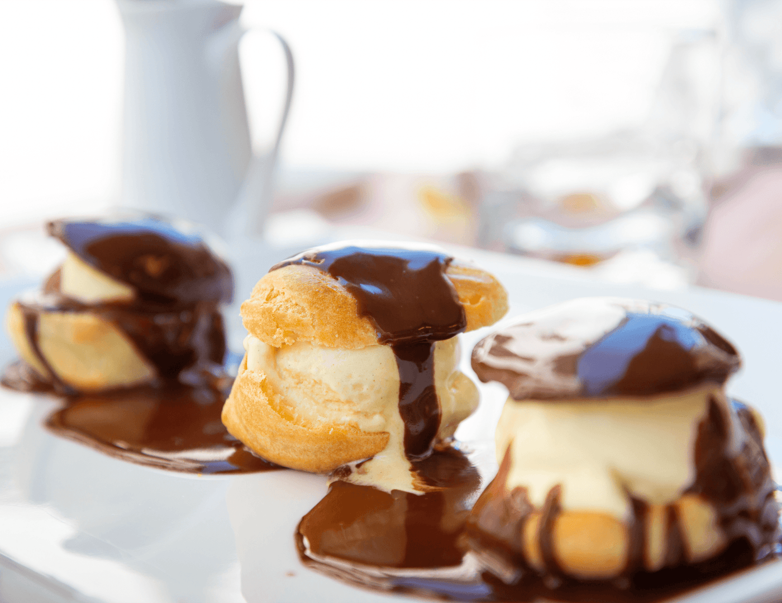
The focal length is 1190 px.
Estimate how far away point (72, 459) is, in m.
0.287
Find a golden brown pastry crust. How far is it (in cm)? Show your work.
Location: (337, 310)
Edges: (243, 312), (506, 296)
Size in pixels = sqrt((506 - 243)^2 + (312 - 296)^2) = 263 px
Physical size: about 6.1 cm
Distance from the camera = focal length * physical size / size in pixels = 1190 * 6.1 / 263 = 27.6 cm
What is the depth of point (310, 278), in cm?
27.5
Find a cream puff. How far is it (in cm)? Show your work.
Location: (359, 359)
Edges: (244, 441), (481, 269)
Size in pixels = sqrt((481 - 244)^2 + (441 - 269)^2) = 293 px
Physical size: about 6.8 cm
Distance from the camera = focal length * physical size / size in pixels = 1190 * 6.8 / 293 = 27.6 cm
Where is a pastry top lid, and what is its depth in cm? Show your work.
Location: (604, 351)
Edges: (472, 356), (735, 349)
Size in pixels = sqrt((735 - 472)^2 + (356 - 349)^2) = 263 px
Physical size: about 5.1 cm
Distance from the camera = focal length * physical size / size in pixels = 1190 * 5.1 / 263 = 23.1 cm
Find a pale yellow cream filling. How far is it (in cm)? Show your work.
Location: (361, 395)
Edges: (247, 362), (457, 423)
Size in pixels = sqrt((457 - 247)^2 + (423 - 362)^2) = 219 px
Physical size: about 5.1 cm
Distance from the camera = focal length * physical size / size in pixels = 1190 * 5.1 / 219 = 27.7 cm
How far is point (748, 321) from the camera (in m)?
0.329
